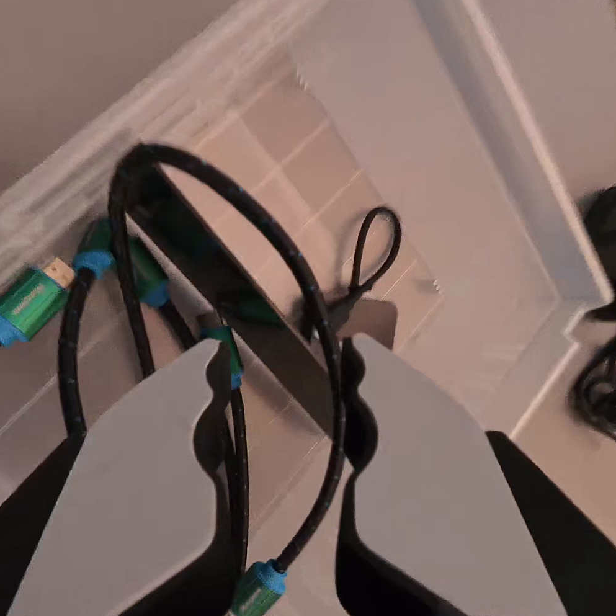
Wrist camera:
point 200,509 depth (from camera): 7.4 centimeters
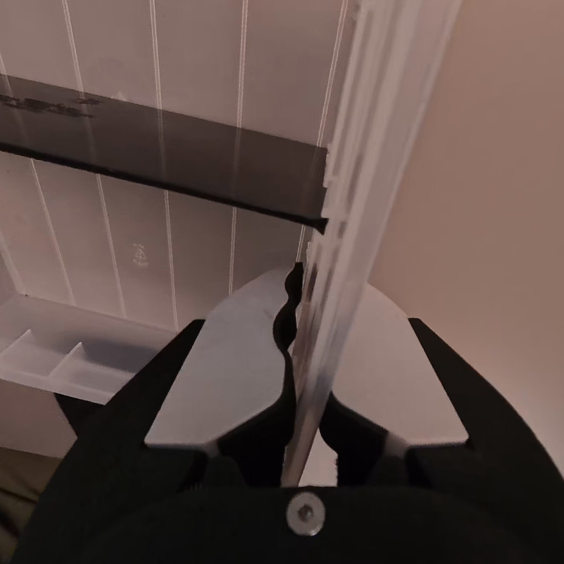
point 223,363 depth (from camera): 8.3 centimeters
